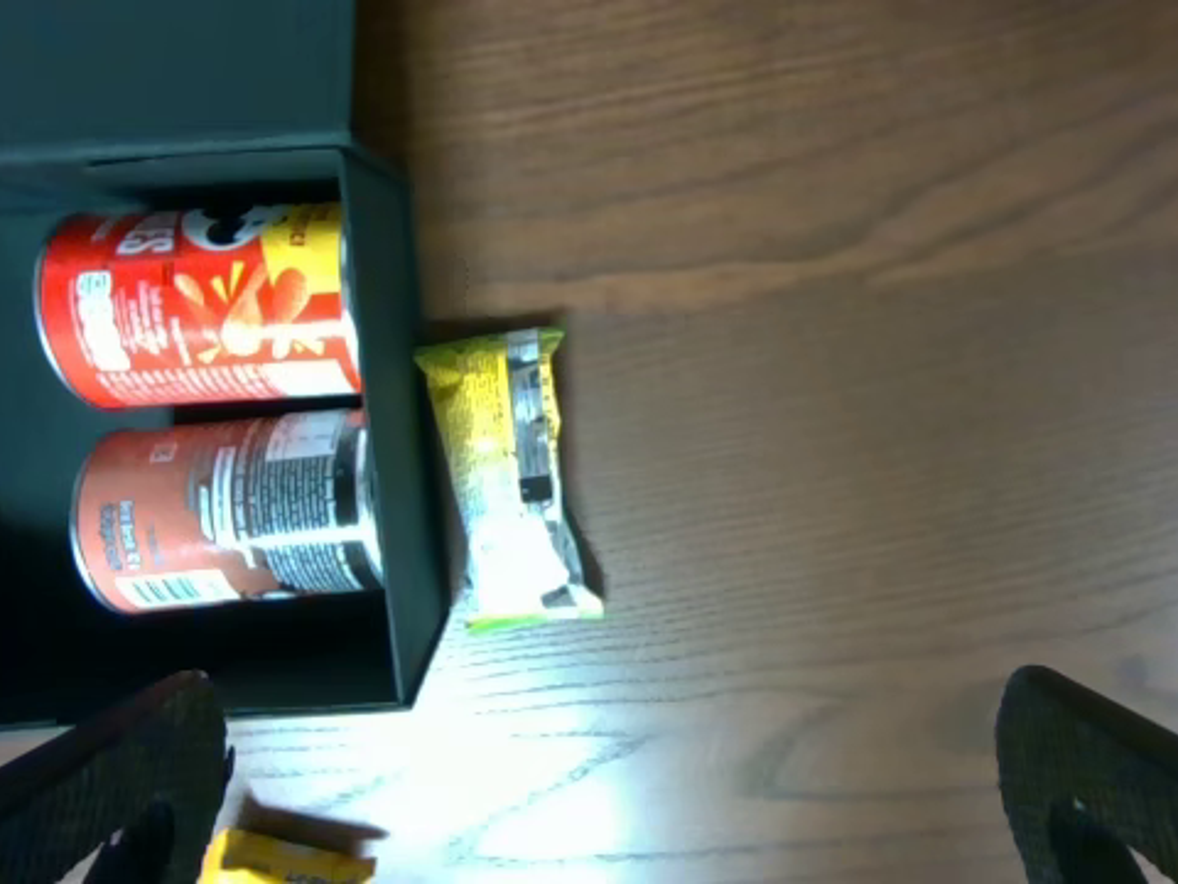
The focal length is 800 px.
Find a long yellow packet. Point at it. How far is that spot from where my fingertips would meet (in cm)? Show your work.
Where the fingertips would meet: pixel (597, 730), depth ≈ 9.5 cm
Long yellow packet: pixel (489, 372), depth ≈ 30.4 cm
Forward = object depth − fingertip depth = 30.4 − 9.5 = 20.9 cm
Right of the fingertips ≈ -4.1 cm
Down from the fingertips ≈ -6.0 cm
Straight-line distance = √(forward² + right² + down²) = √(20.9² + (-4.1)² + (-6.0)²) = 22.1 cm
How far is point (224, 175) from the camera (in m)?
0.25
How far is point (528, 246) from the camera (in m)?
0.32
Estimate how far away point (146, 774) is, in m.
0.08
